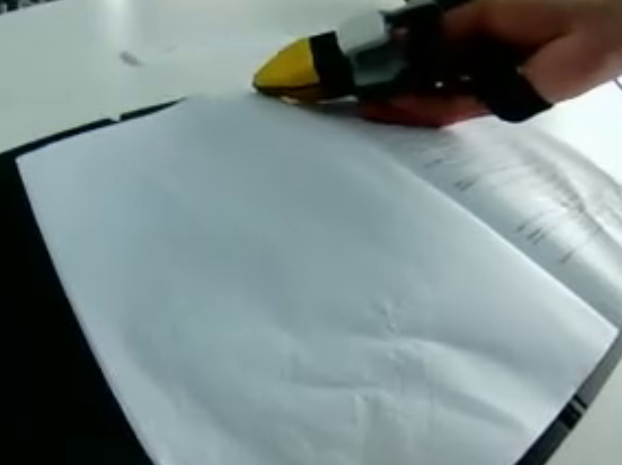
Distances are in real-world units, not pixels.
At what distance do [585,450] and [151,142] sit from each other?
0.28 metres

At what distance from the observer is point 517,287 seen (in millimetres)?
192

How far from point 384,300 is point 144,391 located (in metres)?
0.10

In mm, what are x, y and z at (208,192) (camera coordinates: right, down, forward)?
(-51, -21, 229)

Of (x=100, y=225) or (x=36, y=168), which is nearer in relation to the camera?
(x=100, y=225)

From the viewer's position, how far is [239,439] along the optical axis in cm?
12.9

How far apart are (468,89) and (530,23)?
0.204 ft

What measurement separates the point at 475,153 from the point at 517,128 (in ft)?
0.29

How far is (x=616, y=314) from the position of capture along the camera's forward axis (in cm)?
18.6

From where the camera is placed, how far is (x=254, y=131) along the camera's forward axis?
0.28m

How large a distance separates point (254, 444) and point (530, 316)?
125mm

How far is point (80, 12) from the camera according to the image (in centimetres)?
64.3

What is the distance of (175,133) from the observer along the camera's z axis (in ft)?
0.91

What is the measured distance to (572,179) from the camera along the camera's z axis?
28.8 cm

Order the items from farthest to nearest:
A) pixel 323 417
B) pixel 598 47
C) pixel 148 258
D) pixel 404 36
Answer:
pixel 404 36
pixel 598 47
pixel 148 258
pixel 323 417

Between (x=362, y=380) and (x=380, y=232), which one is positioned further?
(x=380, y=232)

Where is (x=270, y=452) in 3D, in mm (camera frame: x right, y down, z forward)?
(-12, 65, 127)

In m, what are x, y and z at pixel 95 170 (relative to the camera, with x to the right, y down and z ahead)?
(-0.120, -0.038, 0.242)

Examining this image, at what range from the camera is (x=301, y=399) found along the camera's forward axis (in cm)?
14.3

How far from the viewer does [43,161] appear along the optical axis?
0.25 meters

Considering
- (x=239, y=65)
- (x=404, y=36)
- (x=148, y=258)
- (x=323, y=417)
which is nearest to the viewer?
(x=323, y=417)

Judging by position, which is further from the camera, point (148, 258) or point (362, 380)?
point (148, 258)
